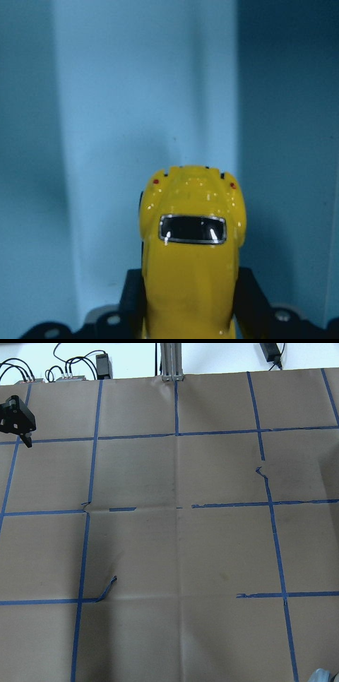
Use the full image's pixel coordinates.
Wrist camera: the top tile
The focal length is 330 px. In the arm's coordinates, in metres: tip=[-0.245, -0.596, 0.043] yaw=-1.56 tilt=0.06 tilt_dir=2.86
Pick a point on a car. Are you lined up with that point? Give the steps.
Car: pixel (191, 240)
Spot straight below the gripper: (189, 290)
Gap right in the image ≈ 0.000 m
Gap up in the image ≈ 0.033 m
Image right, in the arm's axes = (cos(yaw), sin(yaw)) = (cos(-1.56), sin(-1.56)) = (0.011, -1.000)
Image up, in the arm's axes = (-sin(yaw), cos(yaw)) = (1.000, 0.011)
Move = gap right × image right + gap up × image up = 0.000 × (0.011, -1.000) + 0.033 × (1.000, 0.011) = (0.033, 0.000) m
Target = tip + move = (-0.245, -0.596) + (0.033, 0.000) = (-0.212, -0.596) m
Distance to move = √(0.033² + 0.000²) = 0.033 m
Lined up (within 0.02 m)? 0.033 ≥ 0.02, so no
